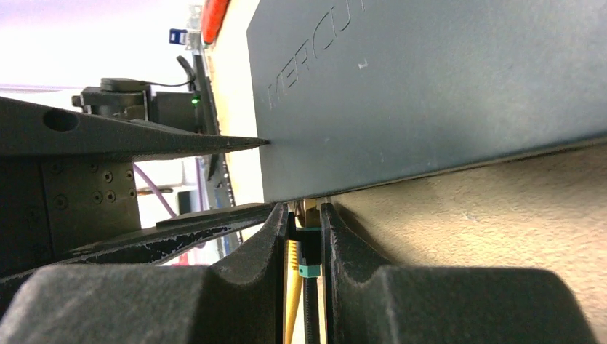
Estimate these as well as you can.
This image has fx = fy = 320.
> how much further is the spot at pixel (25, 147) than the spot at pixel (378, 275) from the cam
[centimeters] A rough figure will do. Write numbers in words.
seven centimetres
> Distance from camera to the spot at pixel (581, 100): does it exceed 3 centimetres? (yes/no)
yes
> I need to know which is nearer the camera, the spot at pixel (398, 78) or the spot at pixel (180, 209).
the spot at pixel (398, 78)
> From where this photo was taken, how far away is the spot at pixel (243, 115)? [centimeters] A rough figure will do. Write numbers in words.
thirty centimetres
